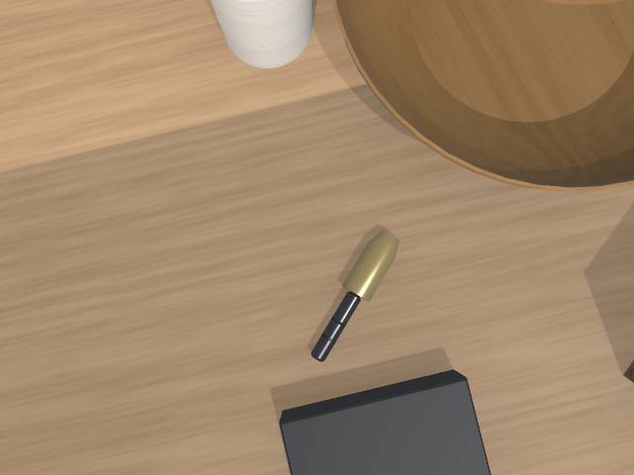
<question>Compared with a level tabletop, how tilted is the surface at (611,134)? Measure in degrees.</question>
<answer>44°</answer>
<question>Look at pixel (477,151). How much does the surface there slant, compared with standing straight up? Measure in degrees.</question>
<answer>40°</answer>
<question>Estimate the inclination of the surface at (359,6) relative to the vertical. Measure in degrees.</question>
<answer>38°</answer>
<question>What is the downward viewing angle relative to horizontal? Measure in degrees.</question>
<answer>86°</answer>
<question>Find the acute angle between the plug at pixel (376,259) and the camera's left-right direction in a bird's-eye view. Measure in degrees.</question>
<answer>59°</answer>
